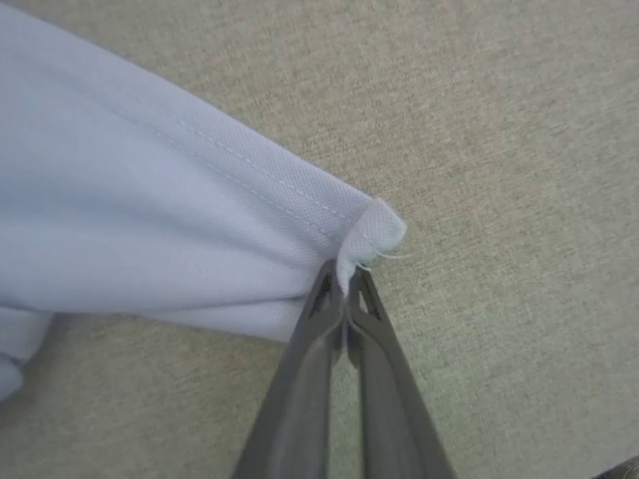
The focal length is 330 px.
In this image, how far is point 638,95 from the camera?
0.12 meters

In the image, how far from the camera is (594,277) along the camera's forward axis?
11.7 centimetres

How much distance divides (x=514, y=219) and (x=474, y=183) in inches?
0.80

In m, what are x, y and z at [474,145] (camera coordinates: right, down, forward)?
(0.058, -0.035, 0.120)

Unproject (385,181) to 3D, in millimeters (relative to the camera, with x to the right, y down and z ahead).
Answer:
(24, -21, 120)

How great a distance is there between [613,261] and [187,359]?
0.542 ft

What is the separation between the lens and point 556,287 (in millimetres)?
118

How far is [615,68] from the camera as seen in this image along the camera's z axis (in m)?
0.12

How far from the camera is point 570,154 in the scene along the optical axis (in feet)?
0.40

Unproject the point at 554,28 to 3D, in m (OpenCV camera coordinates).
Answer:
(0.093, -0.084, 0.122)

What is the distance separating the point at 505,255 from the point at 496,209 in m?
0.02

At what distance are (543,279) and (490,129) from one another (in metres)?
0.06

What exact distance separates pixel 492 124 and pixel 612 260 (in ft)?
0.23

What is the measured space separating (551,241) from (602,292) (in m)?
0.03

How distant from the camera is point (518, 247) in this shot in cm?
11.8

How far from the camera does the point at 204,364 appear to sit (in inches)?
4.83

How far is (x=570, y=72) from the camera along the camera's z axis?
122 millimetres

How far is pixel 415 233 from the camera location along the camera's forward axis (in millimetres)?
119
